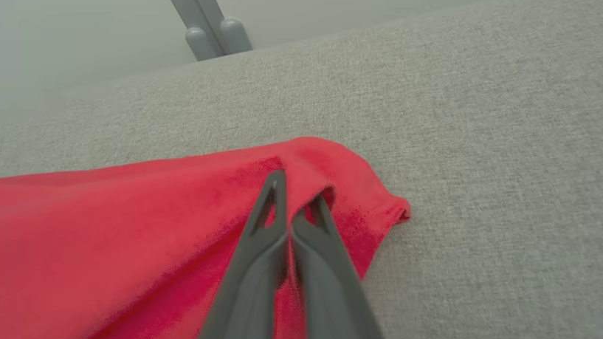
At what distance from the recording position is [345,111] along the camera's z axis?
0.235m

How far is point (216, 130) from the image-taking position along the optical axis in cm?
25.2

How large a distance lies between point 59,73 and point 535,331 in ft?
2.732

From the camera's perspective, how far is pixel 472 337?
0.149 metres

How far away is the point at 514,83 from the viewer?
21.8cm

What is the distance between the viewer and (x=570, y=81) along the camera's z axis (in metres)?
0.211

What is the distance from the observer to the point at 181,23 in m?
0.592

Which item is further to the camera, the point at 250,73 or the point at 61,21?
the point at 61,21

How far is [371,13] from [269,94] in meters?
0.381

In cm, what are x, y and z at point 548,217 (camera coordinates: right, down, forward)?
(10.9, 2.1, 16.9)

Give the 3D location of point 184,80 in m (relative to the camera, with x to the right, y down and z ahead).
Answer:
(-0.104, -0.079, 0.315)

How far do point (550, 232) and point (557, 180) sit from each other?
28 millimetres

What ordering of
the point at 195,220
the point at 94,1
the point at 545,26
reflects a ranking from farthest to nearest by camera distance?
the point at 94,1
the point at 545,26
the point at 195,220

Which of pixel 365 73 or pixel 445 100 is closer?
pixel 445 100

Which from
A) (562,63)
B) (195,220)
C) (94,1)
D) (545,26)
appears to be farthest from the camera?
(94,1)

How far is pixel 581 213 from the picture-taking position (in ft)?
0.547

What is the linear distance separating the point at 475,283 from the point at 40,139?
13.36 inches

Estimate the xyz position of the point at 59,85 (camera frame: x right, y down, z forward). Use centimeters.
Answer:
(-50.3, -17.4, 71.2)

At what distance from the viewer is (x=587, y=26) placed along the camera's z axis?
0.772 feet

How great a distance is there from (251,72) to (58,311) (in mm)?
209

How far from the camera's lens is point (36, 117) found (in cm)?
32.8

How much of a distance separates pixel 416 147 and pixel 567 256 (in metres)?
0.082

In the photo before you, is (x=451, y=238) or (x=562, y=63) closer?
(x=451, y=238)
